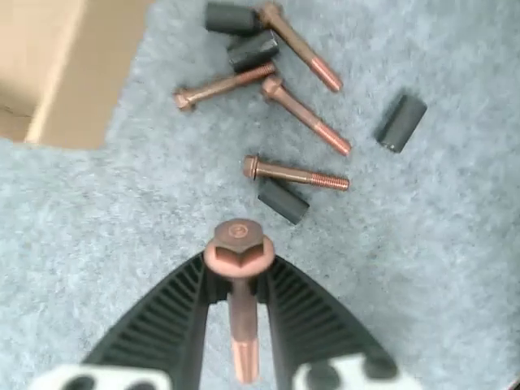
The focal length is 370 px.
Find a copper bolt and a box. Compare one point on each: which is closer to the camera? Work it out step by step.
Copper bolt: at (273, 89), depth ~ 24.9 cm
Box: at (67, 50), depth ~ 21.3 cm
Compare the depths: 21.3 < 24.9
Closer to the camera: box
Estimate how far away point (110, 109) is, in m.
0.278
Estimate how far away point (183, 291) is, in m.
0.105
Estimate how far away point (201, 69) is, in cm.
27.0
